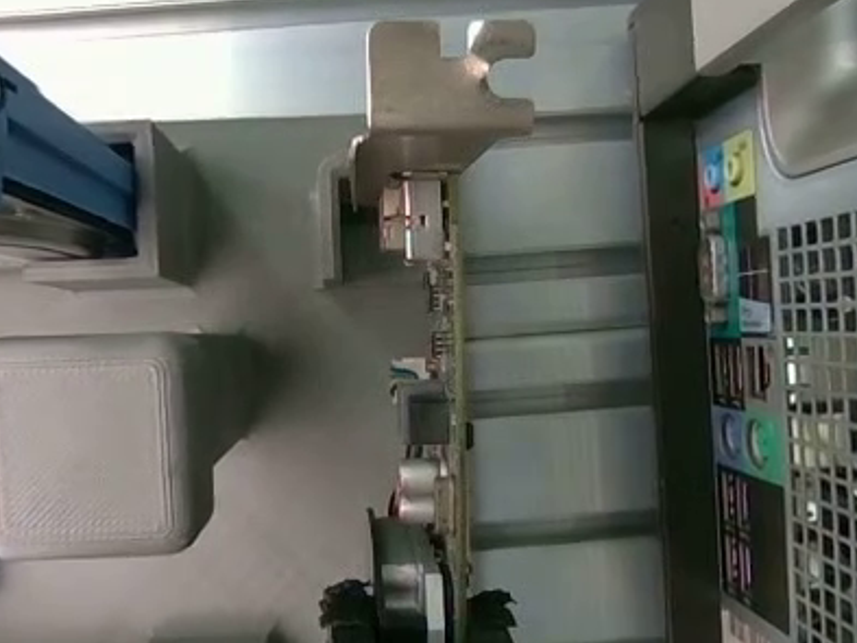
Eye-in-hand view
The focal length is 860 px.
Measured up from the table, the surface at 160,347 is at 0.142 metres.
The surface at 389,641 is 0.114 metres above the table.
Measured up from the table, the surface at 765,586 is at 0.042 metres.
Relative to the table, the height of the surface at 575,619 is 0.000 metres.
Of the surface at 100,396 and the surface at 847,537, the surface at 100,396 is higher.
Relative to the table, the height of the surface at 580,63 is 0.000 metres.
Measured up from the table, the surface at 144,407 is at 0.143 metres.
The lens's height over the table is 0.252 metres.
